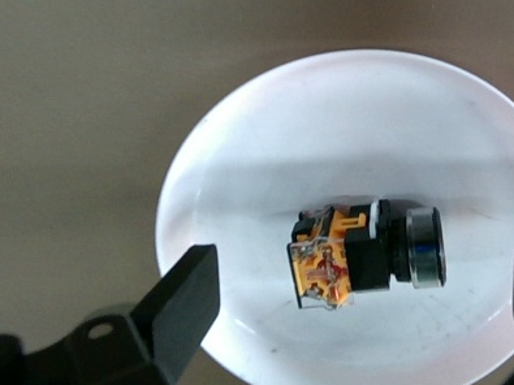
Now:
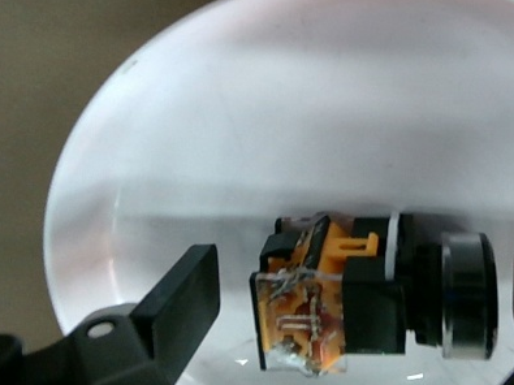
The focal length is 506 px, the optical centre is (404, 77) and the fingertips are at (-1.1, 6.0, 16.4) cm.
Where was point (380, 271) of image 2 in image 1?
[367, 234]
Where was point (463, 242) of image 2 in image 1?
[421, 214]
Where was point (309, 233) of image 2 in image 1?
[321, 219]
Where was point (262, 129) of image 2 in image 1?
[284, 153]
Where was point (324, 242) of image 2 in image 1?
[331, 222]
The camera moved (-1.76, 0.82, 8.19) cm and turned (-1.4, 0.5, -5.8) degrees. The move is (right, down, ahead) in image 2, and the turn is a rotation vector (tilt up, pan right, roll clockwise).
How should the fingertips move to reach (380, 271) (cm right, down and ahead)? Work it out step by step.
Match in image 1: (367, 234)
Lens distortion: small
Without the rotation = (367, 234) rotated by (1.4, -0.5, 5.8) degrees = (348, 216)
Shift in y = 216 − 271 = -55 px
Pixels from centre = 216 − 77 = 139 px
Depth = (focal length × move down − pixels from centre × move ahead) / shift = (506 × 0.82 − 139 × 8.19) / (-55) = (414.92 − 1138.41) / (-55) = -723.49 / (-55) = 13.2 cm
Right of the camera = (x − centre x) × depth / focal length = (380 − 404) × 13.2 / 506 = -0.6 cm
Down from the camera = (y − centre y) × depth / focal length = (271 − 77) × 13.2 / 506 = 5.1 cm
Offset = (right, down, depth) − fingertips = (-0.6, 5.1, 13.2) − (-1.1, 6.0, 16.4) = (0.5, -0.9, -3.2) cm
Between the fingers? maybe
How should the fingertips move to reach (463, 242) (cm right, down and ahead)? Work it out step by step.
Match in image 1: (421, 214)
Lens distortion: small
Without the rotation = (421, 214) rotated by (1.4, -0.5, 5.8) degrees = (403, 202)
Shift in x = 403 − 463 = -60 px
Pixels from centre = 403 − 404 = -1 px
Depth = (focal length × move right − pixels from centre × move ahead) / shift = (506 × (-1.76) − (-1) × 8.19) / (-60) = (-890.56 − (-8.19)) / (-60) = -882.37 / (-60) = 14.7 cm
Right of the camera = (x − centre x) × depth / focal length = (463 − 404) × 14.7 / 506 = 1.7 cm
Down from the camera = (y − centre y) × depth / focal length = (242 − 77) × 14.7 / 506 = 4.8 cm
Offset = (right, down, depth) − fingertips = (1.7, 4.8, 14.7) − (-1.1, 6.0, 16.4) = (2.8, -1.2, -1.7) cm
Between the fingers? maybe
